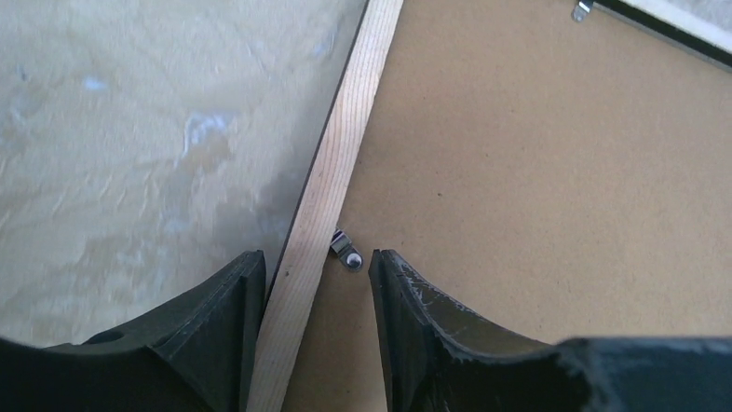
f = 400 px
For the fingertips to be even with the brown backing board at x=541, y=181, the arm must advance 5.5 centimetres.
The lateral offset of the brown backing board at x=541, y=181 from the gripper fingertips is 10.6 centimetres right.
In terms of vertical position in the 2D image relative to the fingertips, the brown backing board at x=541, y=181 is further up.
